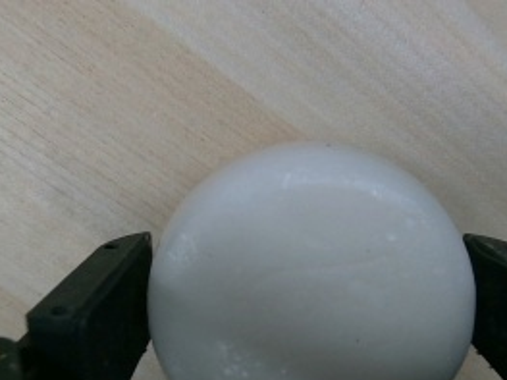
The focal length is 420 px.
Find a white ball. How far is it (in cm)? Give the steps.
Position in the image: (311, 292)
Edges: (149, 301), (473, 301)
Size in pixels = 473 − 149 = 324 px
Physical size ≈ 6.1 cm
Depth = focal length × physical size / size in pixels = 420 × 6.1 / 324 = 7.9 cm
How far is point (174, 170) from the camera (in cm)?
11.2
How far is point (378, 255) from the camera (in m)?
0.07
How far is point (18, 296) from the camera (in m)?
0.12
